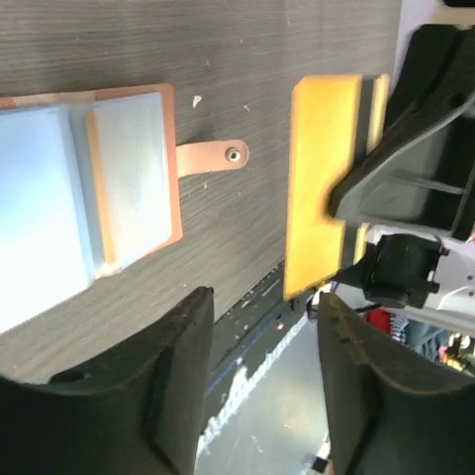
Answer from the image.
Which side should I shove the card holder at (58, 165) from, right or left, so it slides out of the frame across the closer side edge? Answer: Right.
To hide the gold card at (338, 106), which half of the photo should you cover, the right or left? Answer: Right.
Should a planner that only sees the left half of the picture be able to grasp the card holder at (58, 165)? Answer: Yes.
